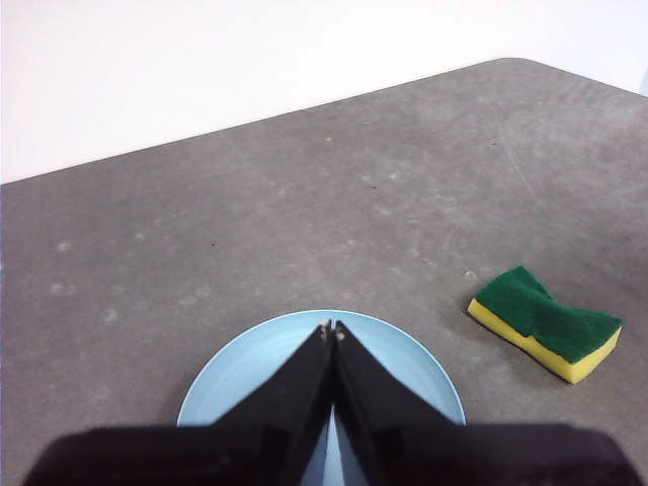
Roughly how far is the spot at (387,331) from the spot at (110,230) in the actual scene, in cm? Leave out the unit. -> 36.1
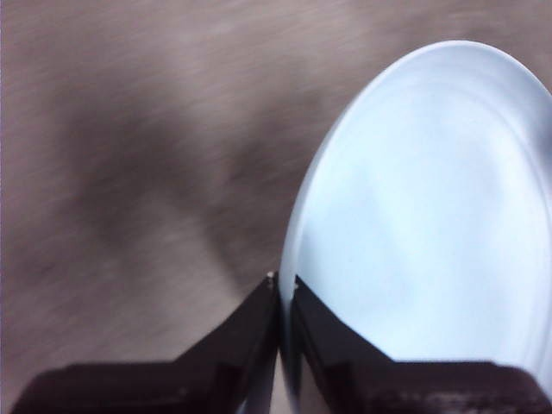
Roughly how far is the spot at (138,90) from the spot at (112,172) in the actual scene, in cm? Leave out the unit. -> 5.7
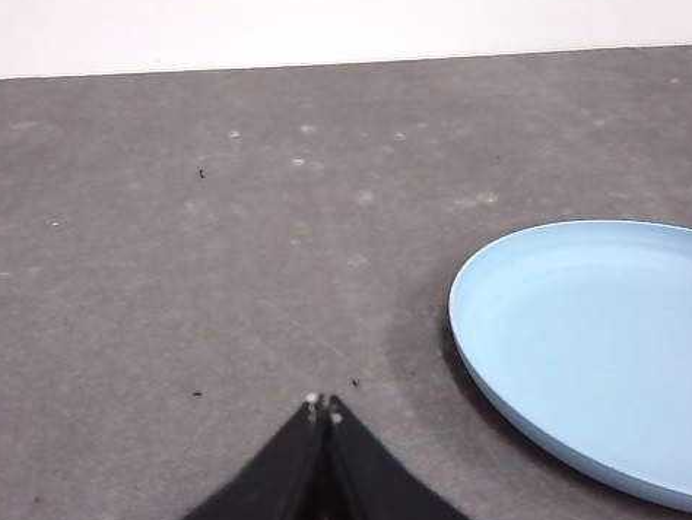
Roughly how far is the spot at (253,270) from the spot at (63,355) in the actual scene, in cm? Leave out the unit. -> 11.4
